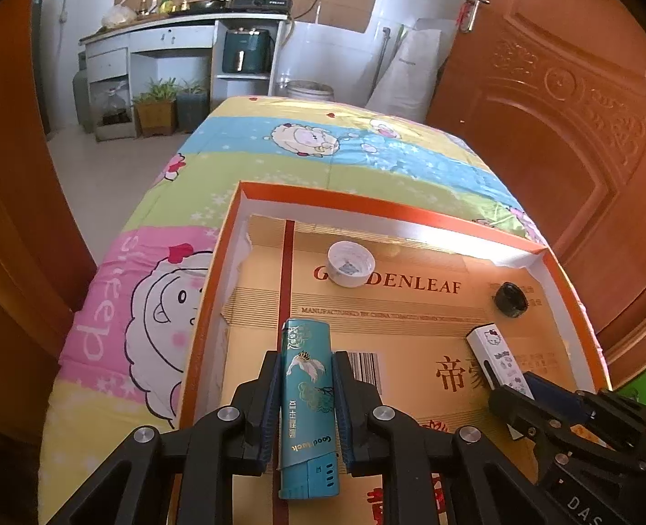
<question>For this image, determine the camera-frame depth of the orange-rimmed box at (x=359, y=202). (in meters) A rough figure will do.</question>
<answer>It's 0.19m away.</answer>
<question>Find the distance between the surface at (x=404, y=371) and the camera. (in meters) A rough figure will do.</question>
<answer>Roughly 0.14m.</answer>
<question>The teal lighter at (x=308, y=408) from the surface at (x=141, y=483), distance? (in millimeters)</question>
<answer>Roughly 71mm.</answer>
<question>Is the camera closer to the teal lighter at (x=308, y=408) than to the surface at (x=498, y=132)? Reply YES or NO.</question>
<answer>YES.</answer>
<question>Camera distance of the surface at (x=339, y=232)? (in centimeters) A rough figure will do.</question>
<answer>Approximately 21cm.</answer>
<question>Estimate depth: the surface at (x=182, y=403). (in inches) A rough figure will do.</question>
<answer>3in.</answer>
